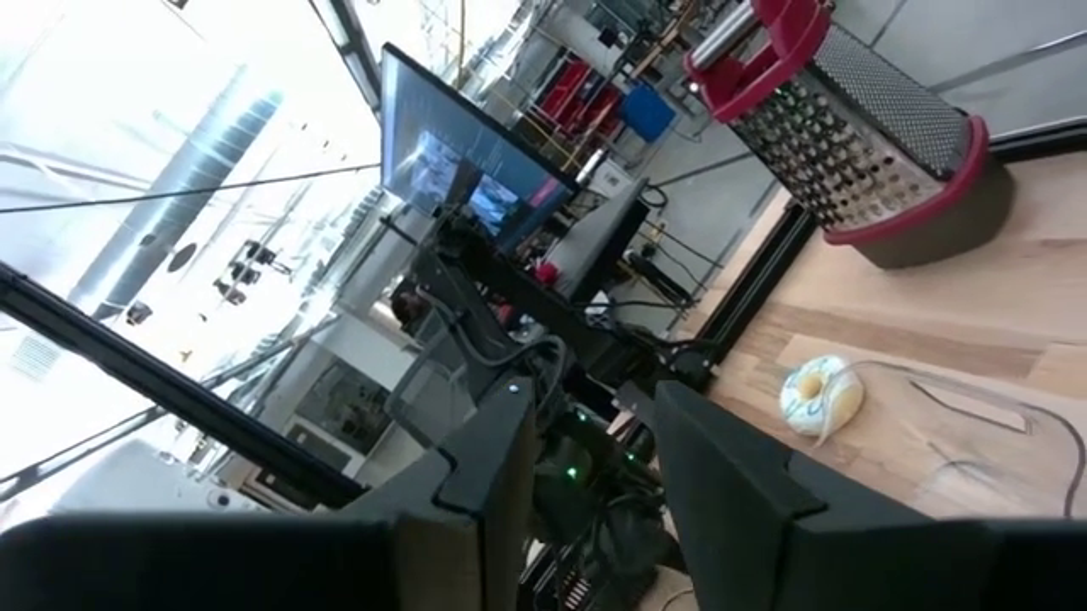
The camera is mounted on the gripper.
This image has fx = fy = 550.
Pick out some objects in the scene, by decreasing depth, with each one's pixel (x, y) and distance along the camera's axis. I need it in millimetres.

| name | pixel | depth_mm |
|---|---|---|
| blue bin | [642, 111] | 5409 |
| computer monitor | [440, 150] | 1208 |
| black office chair | [462, 341] | 556 |
| blue and white donut | [822, 396] | 518 |

